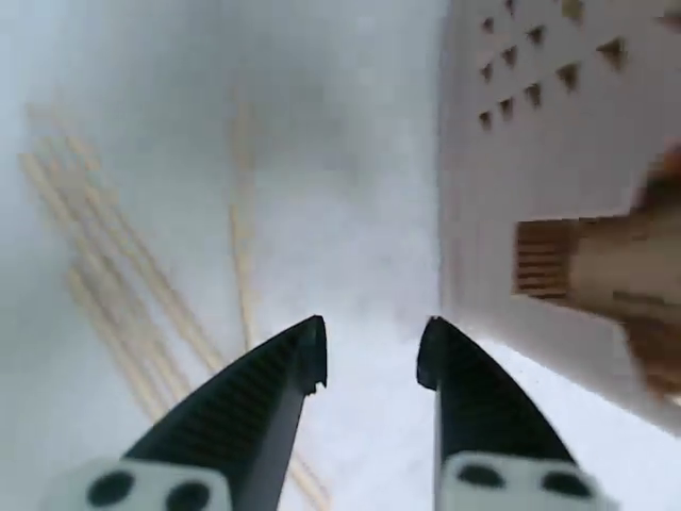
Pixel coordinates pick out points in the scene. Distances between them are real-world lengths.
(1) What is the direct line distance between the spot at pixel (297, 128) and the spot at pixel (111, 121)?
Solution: That's roughly 7.9 cm.
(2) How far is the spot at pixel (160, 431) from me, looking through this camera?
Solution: That's 8.9 cm.
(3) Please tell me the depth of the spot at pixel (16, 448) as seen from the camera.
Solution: Somewhere near 20.8 cm.
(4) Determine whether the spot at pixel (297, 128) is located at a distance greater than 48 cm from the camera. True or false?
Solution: false
